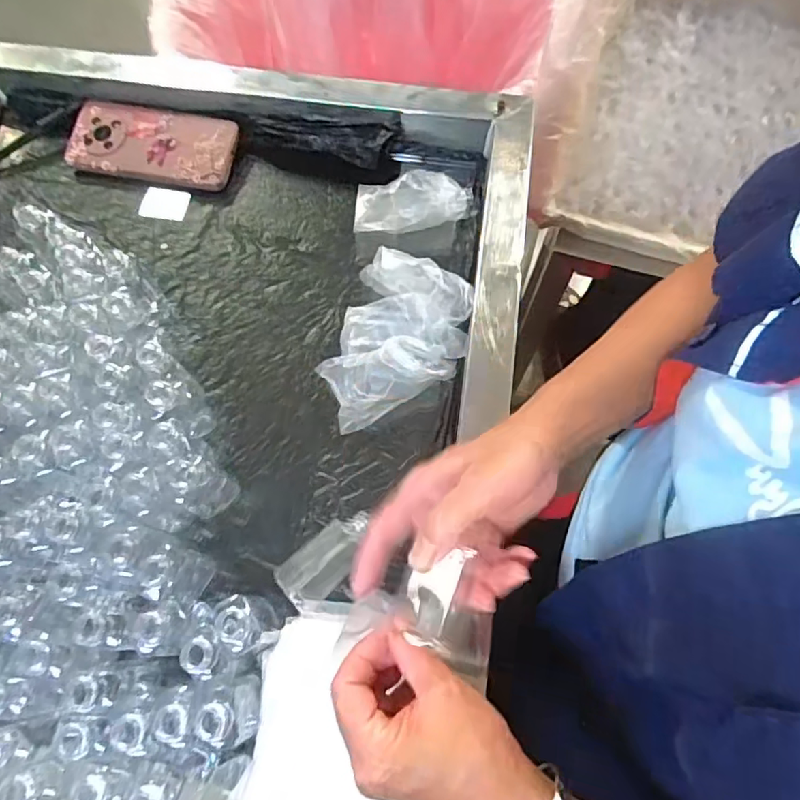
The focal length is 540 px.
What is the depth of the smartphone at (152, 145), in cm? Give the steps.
Edge pixels: (71, 132), (234, 160)
Real span across the view ≈ 16.8 cm
Span in the image = √((234 - 71)² + (160 - 132)²) = 165 px
Depth = focal length × real span / span in the image = 540 × 16.8 / 165 = 55.0 cm
